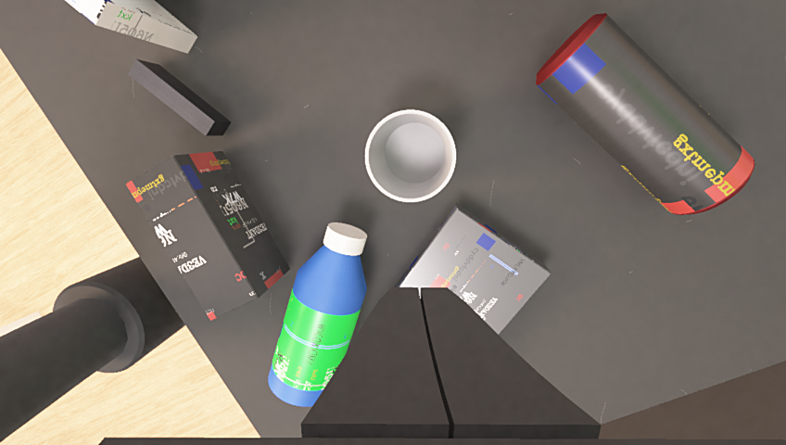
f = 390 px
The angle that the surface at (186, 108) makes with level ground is 1 deg.
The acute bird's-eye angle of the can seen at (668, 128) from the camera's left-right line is 42 deg.
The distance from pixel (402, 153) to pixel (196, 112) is 0.154 m.
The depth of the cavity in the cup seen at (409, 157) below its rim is 0.044 m.
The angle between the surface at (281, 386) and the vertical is 67 deg.
